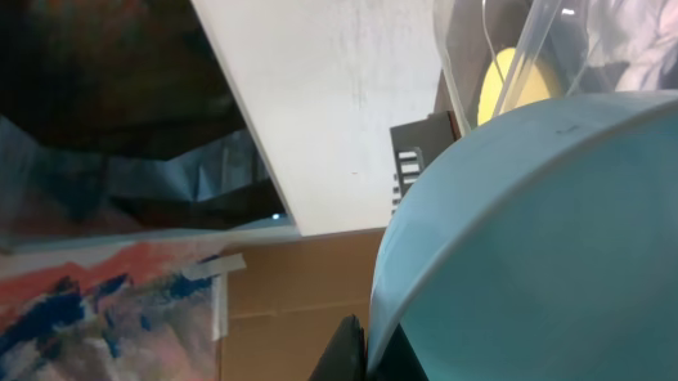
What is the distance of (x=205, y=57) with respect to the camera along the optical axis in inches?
29.09

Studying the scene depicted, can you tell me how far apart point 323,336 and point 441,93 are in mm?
753

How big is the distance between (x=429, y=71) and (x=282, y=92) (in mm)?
259

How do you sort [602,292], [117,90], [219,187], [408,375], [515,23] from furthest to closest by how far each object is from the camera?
[219,187] > [117,90] > [515,23] > [602,292] > [408,375]

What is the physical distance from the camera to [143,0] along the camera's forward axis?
648 mm

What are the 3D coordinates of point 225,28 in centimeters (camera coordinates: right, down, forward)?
(-16.3, -23.5, 61.9)

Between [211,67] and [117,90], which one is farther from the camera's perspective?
[117,90]

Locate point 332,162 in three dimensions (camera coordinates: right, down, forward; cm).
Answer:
(-1.3, -6.2, 95.2)

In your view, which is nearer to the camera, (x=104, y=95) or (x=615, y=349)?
(x=615, y=349)

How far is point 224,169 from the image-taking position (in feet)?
3.45

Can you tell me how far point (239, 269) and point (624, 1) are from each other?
1209 mm

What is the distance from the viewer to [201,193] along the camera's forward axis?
1.19 metres

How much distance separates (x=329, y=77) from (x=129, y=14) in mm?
328

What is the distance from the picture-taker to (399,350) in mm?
73

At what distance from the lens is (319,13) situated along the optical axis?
1.983 feet

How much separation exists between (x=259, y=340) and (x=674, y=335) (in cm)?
114.7

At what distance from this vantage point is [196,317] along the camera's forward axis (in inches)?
53.91

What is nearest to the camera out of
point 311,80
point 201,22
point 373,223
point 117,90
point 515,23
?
point 515,23

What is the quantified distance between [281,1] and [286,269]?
0.83 meters

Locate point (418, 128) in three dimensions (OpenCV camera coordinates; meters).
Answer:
(0.132, -0.102, 0.679)

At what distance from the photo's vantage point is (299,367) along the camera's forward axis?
1124mm

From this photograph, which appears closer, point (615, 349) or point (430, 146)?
point (615, 349)

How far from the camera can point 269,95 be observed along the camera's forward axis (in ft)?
2.45
